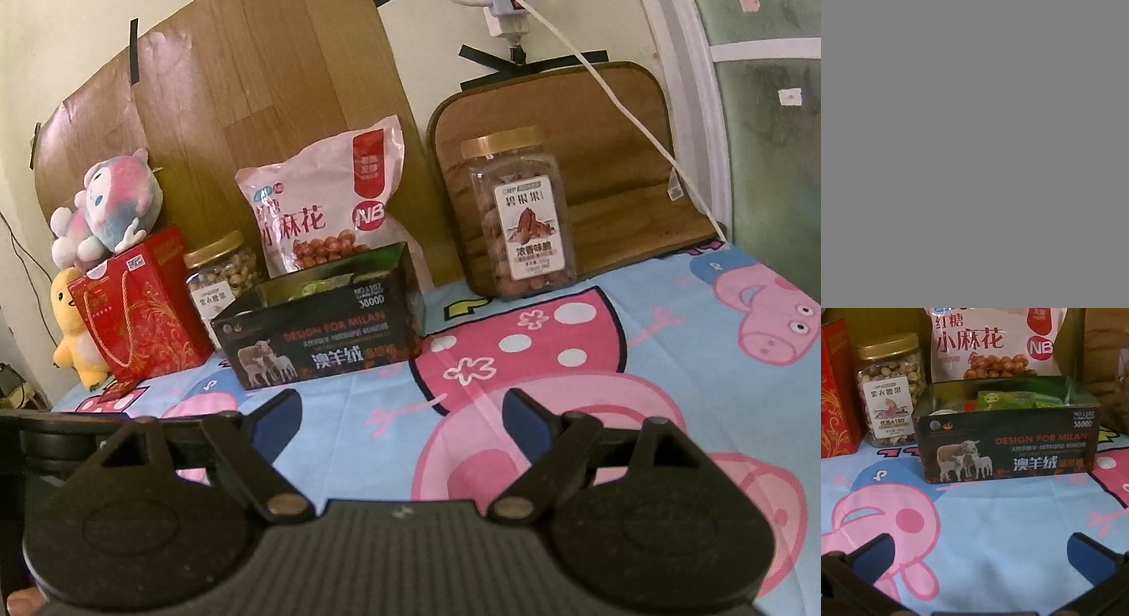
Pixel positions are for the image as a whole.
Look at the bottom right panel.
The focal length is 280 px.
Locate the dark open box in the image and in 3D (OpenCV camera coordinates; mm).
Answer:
(1007, 447), at (34, -16, 286)

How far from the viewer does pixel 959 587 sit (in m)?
0.202

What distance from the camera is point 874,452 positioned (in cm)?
38.6

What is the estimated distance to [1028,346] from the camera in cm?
37.0

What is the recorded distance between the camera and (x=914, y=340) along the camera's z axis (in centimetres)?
34.7

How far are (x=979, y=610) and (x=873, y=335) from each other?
433 mm

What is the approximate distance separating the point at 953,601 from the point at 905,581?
4.6 cm

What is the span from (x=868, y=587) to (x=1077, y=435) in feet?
0.854

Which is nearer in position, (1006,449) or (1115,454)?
(1006,449)

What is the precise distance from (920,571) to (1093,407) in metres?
0.230

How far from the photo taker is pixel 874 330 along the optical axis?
0.404 meters

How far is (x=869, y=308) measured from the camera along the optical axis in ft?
1.251

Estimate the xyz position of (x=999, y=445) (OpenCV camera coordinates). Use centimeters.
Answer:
(2.5, -1.7, 28.5)

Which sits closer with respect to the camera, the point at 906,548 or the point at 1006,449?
the point at 906,548

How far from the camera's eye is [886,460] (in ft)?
1.192

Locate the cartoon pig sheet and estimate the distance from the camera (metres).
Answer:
(996, 513), 0.264 metres

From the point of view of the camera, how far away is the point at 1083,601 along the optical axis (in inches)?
2.42

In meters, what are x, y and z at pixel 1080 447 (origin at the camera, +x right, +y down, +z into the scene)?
(0.116, -0.016, 0.287)
